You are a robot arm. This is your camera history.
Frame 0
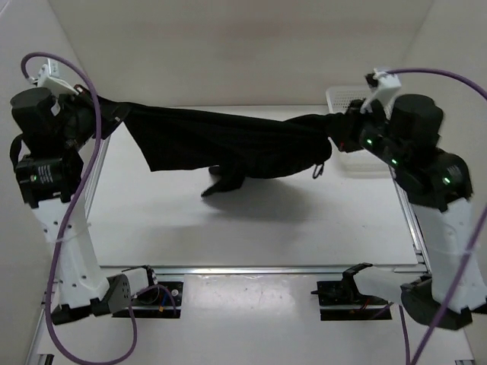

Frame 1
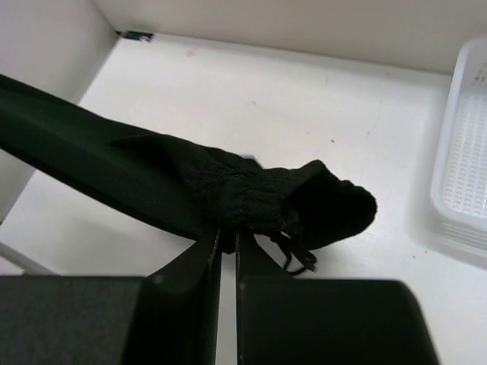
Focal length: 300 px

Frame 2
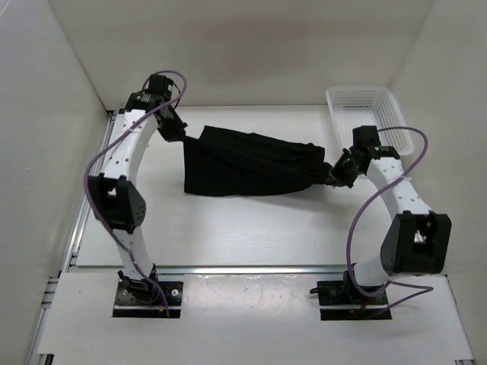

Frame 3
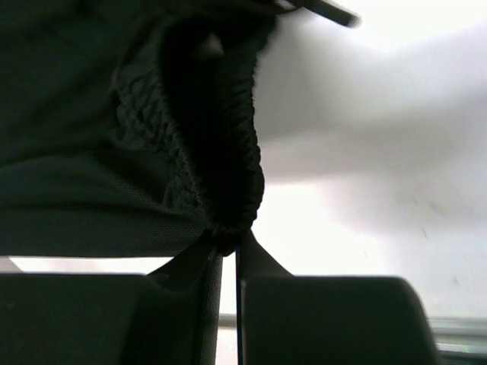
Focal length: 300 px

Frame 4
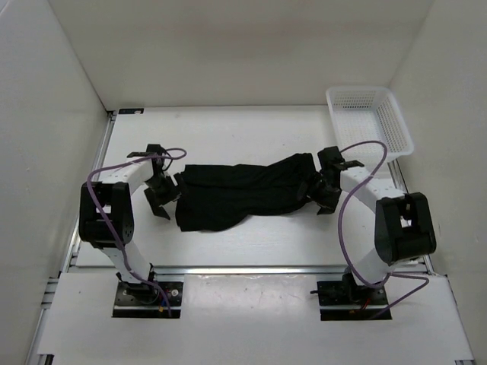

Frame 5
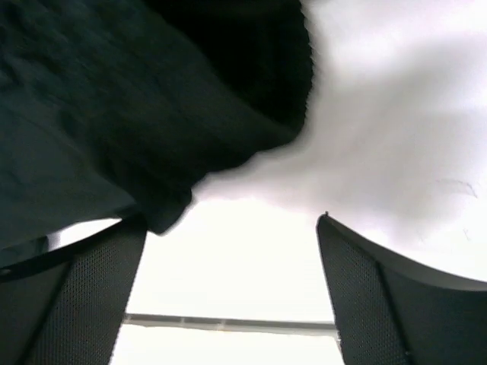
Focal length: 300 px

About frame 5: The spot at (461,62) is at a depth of 4.2 inches.
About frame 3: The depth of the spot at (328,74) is 7.9 inches.
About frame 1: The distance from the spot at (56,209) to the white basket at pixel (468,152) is 35.7 inches.
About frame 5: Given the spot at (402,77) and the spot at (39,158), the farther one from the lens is the spot at (39,158).
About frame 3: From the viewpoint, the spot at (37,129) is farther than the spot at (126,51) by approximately 2.4 inches.
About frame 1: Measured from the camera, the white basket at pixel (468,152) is 21.7 inches away.
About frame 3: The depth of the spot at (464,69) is 6.7 inches.
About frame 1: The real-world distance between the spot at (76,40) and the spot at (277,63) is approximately 23.8 inches.
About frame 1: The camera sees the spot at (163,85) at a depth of 31.1 inches.
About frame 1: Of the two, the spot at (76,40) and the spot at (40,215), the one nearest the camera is the spot at (40,215).
